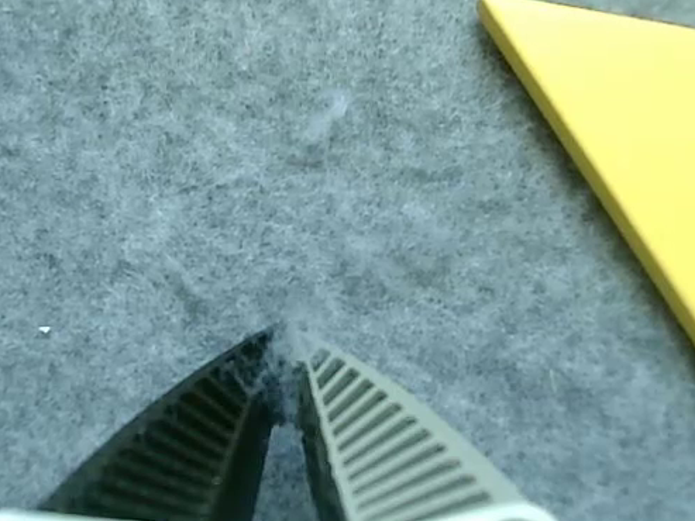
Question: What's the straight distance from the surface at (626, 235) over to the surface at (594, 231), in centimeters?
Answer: 0.7 cm

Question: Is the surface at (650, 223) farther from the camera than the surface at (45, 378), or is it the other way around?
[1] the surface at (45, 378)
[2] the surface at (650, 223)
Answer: 1

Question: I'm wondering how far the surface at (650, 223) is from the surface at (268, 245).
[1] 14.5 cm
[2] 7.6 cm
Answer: 2

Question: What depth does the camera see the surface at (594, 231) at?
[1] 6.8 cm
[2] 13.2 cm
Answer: 2

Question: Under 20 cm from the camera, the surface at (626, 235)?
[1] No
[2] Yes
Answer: 2

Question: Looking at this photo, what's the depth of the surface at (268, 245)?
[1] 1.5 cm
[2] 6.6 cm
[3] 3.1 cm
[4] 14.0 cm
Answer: 4

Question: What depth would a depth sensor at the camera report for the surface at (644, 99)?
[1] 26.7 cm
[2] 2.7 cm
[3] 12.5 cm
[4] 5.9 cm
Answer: 3

